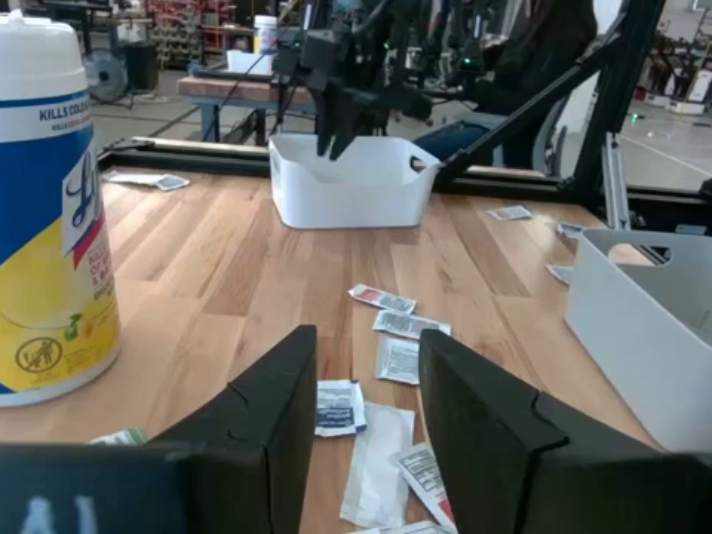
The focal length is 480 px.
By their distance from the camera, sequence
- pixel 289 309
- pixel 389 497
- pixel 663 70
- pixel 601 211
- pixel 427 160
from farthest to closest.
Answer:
pixel 663 70 → pixel 601 211 → pixel 427 160 → pixel 289 309 → pixel 389 497

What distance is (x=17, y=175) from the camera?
23.0 cm

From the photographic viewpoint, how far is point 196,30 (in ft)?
12.784

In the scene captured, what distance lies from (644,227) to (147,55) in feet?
13.966

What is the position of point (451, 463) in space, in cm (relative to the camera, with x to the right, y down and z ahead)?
(1.7, 3.6, 8.7)

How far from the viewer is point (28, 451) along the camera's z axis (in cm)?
3.3

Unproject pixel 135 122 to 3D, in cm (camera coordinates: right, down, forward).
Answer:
(-166.4, -109.0, 354.4)

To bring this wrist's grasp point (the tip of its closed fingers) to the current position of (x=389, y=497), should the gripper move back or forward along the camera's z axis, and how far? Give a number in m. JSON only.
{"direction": "forward", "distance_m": 0.150}

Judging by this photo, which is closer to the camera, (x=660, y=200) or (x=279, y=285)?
(x=279, y=285)

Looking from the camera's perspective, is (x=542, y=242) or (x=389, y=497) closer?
(x=389, y=497)

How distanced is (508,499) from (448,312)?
1.233 feet

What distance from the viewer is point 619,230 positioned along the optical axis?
431 mm

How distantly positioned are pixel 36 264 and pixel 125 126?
141.59 inches

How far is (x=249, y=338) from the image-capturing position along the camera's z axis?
37.2 cm

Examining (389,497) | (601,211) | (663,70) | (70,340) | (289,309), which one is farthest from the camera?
(663,70)

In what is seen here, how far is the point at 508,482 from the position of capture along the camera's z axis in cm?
6.8

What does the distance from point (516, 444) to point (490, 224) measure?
61.0 cm

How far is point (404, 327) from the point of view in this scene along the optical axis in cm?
40.7

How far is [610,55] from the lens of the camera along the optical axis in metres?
0.657

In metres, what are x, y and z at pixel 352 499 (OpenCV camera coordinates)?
(-0.002, 0.125, 0.256)

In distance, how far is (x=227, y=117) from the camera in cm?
248.8

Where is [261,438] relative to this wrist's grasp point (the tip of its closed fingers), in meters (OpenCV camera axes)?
(-0.017, 0.001, -0.051)

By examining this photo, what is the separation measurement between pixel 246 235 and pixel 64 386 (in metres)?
0.286

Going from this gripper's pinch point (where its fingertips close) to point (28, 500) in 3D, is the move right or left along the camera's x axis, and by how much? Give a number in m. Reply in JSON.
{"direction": "left", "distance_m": 0.029}

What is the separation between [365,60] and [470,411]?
491 mm

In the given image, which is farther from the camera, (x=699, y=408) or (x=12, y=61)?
(x=699, y=408)

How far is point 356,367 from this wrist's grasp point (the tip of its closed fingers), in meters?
0.252
